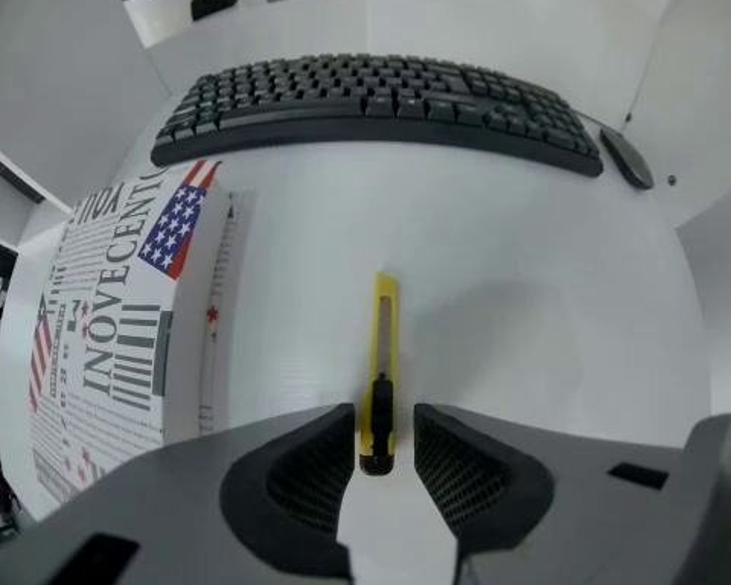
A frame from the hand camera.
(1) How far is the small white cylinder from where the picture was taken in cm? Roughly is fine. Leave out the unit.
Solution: not in this picture
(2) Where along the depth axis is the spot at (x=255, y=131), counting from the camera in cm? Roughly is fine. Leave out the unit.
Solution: 15
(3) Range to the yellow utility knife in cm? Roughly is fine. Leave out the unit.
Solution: 11
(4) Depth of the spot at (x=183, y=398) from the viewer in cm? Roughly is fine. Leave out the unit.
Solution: 9
